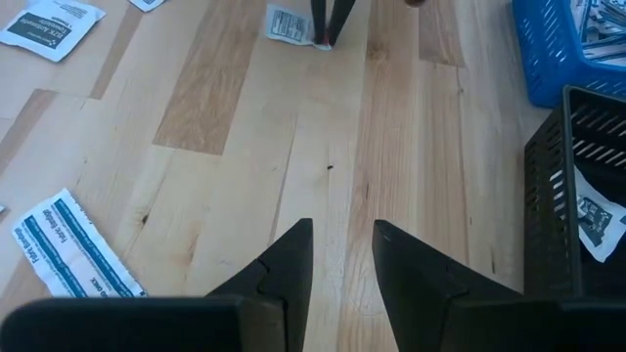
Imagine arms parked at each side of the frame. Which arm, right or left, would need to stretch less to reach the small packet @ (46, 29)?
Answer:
left
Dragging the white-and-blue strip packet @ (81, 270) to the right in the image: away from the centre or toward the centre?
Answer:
toward the centre
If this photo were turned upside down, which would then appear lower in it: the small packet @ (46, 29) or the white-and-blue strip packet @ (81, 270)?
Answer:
the small packet
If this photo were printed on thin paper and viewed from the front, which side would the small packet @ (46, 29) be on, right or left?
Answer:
left
